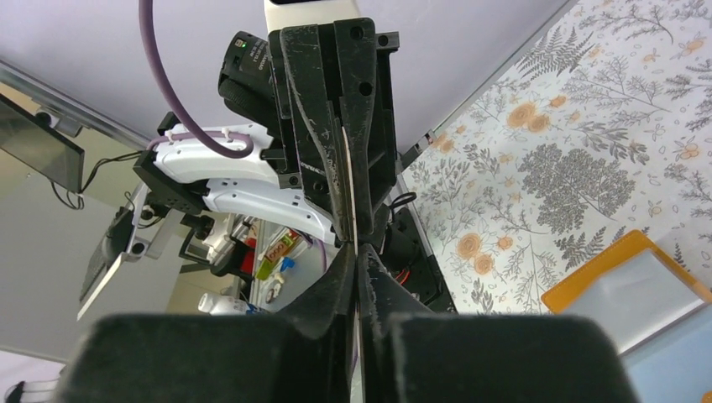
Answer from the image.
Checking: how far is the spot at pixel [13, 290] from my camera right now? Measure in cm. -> 170.9 cm.
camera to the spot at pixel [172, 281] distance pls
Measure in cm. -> 230.1 cm.
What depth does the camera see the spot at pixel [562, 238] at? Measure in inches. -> 16.2 in.
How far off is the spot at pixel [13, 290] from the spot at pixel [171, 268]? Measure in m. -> 0.758 m.
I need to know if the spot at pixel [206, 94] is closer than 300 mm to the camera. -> No.
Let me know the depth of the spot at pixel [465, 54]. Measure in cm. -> 71.5 cm.
